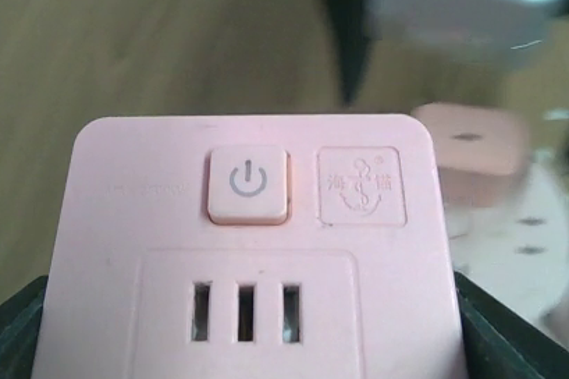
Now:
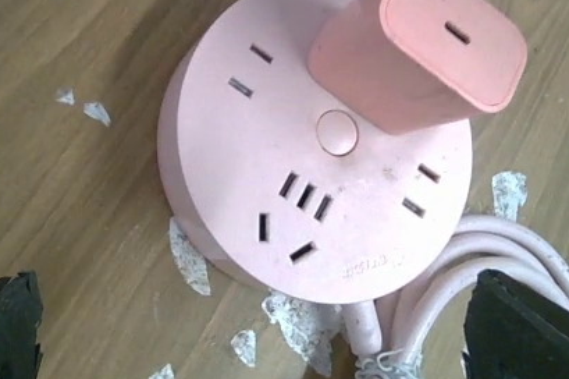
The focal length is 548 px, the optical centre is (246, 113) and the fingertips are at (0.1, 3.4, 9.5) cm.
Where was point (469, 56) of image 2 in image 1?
[480, 147]
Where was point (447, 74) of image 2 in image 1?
[470, 165]
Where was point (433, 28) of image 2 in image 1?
[447, 143]
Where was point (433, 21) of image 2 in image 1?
[445, 139]
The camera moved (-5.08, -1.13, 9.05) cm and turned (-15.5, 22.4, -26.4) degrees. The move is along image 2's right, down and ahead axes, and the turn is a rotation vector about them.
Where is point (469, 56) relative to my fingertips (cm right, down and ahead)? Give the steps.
Same point in image 1: (480, 147)
Lens distortion: small
Corrected for the turn = (480, 147) rotated by (15.5, -22.4, 26.4) degrees = (256, 50)
Disparity in x = 256 - 469 = -213 px
Pixels from centre = 256 - 246 = 10 px
Depth = (focal length * move right - pixels from centre * move ahead) / disparity = (548 * (-5.08) - 10 * 9.05) / (-213) = (-2783.84 - 90.5) / (-213) = -2874.34 / (-213) = 13.5 cm
Right of the camera = (x - centre x) * depth / focal length = (469 - 246) * 13.5 / 548 = 5.5 cm
Down from the camera = (y - centre y) * depth / focal length = (56 - 113) * 13.5 / 548 = -1.4 cm
Offset = (right, down, depth) - fingertips = (5.5, -1.4, 13.5) - (0.1, 3.4, 9.5) = (5.4, -4.8, 4.0) cm
Is that point where the fingertips would close? no
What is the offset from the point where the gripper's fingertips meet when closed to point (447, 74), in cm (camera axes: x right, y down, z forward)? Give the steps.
Same point in image 1: (470, 165)
Lens distortion: small
Corrected for the turn = (470, 165) rotated by (15.5, -22.4, 26.4) degrees = (240, 61)
Disparity in x = 240 - 447 = -207 px
Pixels from centre = 240 - 246 = -6 px
Depth = (focal length * move right - pixels from centre * move ahead) / disparity = (548 * (-5.08) - (-6) * 9.05) / (-207) = (-2783.84 - (-54.3)) / (-207) = -2729.54 / (-207) = 13.2 cm
Right of the camera = (x - centre x) * depth / focal length = (447 - 246) * 13.2 / 548 = 4.8 cm
Down from the camera = (y - centre y) * depth / focal length = (74 - 113) * 13.2 / 548 = -0.9 cm
Offset = (right, down, depth) - fingertips = (4.8, -0.9, 13.2) - (0.1, 3.4, 9.5) = (4.7, -4.3, 3.7) cm
Is that point where the fingertips would close? no
